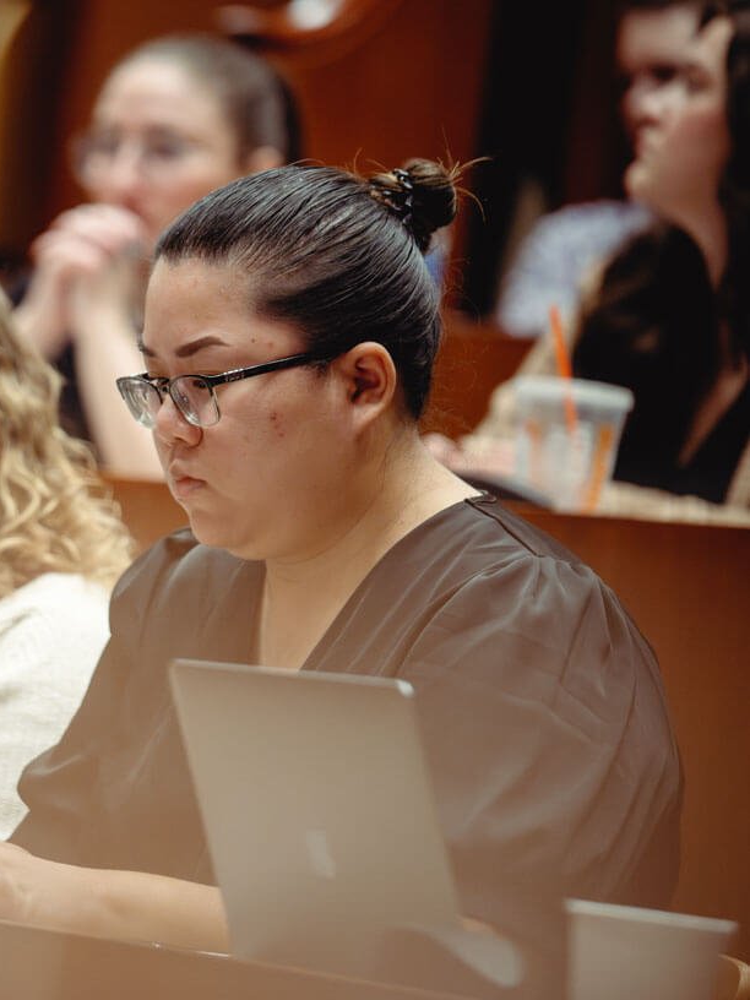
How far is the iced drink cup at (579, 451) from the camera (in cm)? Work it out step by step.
Edges: (571, 379), (571, 511)
Physical span ≈ 10.2 cm
Span in the image = 511 − 379 = 132 px
Focal length ≈ 7830 px
Depth = focal length × physical span / span in the image = 7830 × 10.2 / 132 = 605.0 cm
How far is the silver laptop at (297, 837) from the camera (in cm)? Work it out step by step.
Edges: (287, 670), (352, 975)
Physical span ≈ 20.2 cm
Span in the image = √((352 − 287)² + (975 − 670)²) = 312 px
Depth = focal length × physical span / span in the image = 7830 × 20.2 / 312 = 506.9 cm
